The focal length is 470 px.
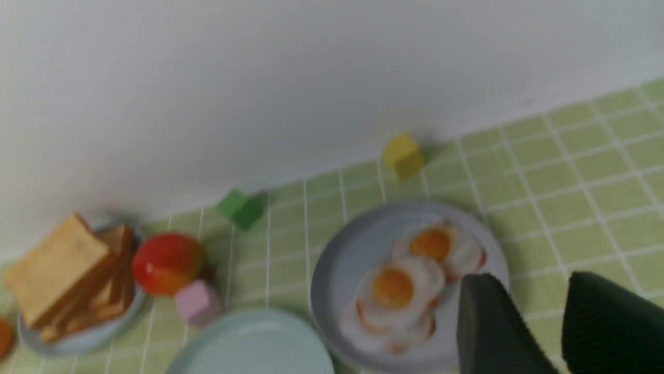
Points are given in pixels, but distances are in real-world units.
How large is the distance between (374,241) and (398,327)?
0.10 meters

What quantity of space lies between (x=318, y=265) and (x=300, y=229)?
7.7 centimetres

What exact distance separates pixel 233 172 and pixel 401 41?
26.3 cm

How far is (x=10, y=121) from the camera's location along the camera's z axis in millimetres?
502

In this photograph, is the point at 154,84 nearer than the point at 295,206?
Yes

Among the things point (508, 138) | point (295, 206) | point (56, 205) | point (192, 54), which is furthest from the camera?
point (56, 205)

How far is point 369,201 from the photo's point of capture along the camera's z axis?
1.756 ft

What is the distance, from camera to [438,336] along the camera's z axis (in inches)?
16.31

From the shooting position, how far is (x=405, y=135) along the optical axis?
1.735 feet

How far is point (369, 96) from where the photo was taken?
511 millimetres

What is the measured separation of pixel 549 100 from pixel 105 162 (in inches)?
20.39

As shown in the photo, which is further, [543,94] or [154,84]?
[543,94]

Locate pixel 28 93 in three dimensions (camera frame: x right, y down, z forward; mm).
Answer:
(-316, -103, 475)

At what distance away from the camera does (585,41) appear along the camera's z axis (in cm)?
48.2

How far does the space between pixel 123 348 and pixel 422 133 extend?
0.42m

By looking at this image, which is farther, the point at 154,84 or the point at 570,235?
the point at 154,84

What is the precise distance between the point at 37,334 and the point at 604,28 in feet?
2.38

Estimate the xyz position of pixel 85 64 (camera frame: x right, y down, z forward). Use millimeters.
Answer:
(-247, -126, 455)

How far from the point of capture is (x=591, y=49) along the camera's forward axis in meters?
0.49

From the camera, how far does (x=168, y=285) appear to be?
0.49 metres

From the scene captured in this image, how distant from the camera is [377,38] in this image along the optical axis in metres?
0.46

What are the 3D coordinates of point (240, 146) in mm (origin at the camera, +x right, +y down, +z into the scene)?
(-120, -58, 556)

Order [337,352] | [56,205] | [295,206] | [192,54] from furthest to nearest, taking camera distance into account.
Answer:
[56,205] → [295,206] → [192,54] → [337,352]
